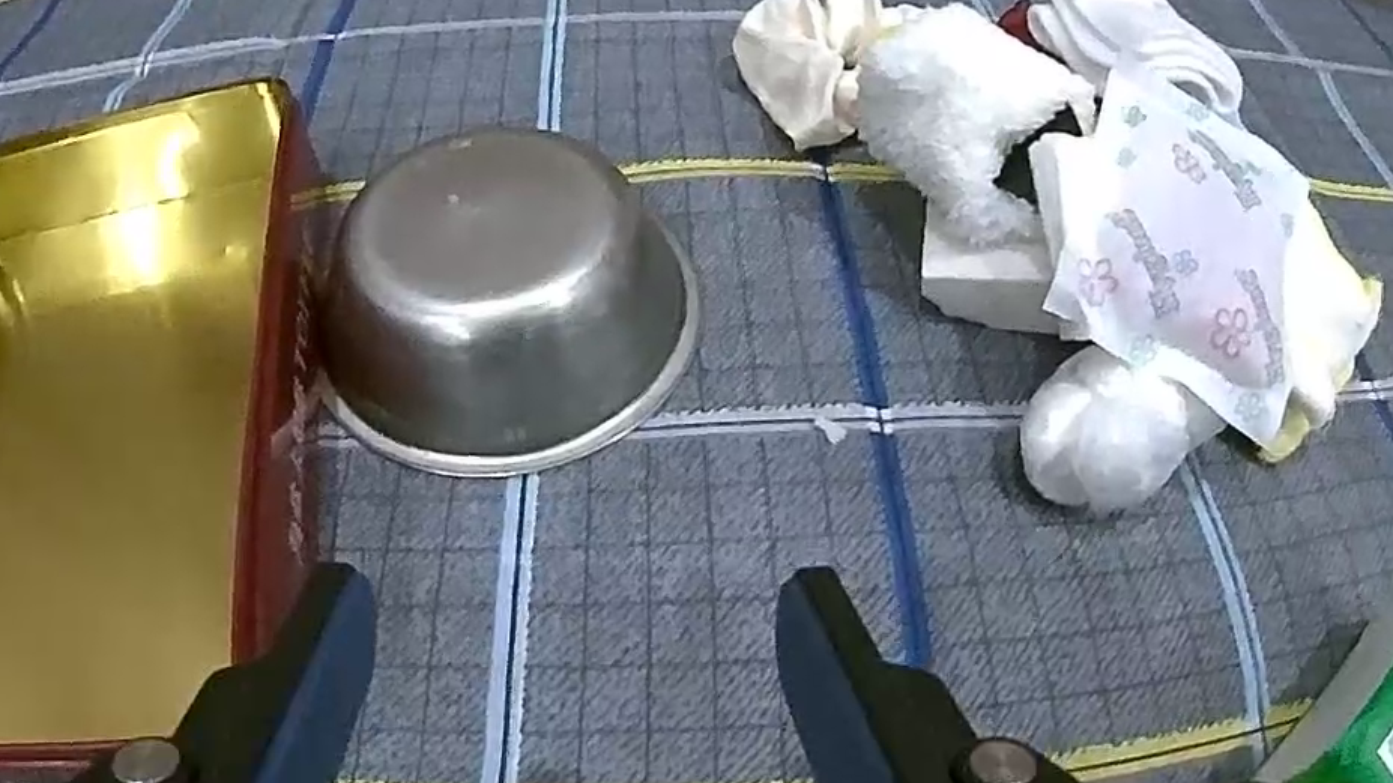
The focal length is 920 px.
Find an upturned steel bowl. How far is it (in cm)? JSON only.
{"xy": [507, 298], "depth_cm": 25.1}
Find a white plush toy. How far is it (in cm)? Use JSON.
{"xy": [950, 117], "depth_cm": 25.4}
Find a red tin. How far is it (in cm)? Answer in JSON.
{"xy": [33, 441], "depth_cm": 27.8}
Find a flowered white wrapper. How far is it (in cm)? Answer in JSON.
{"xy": [1190, 238], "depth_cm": 22.0}
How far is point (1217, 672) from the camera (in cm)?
19.6
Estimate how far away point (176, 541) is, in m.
0.253
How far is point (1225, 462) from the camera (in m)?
0.240
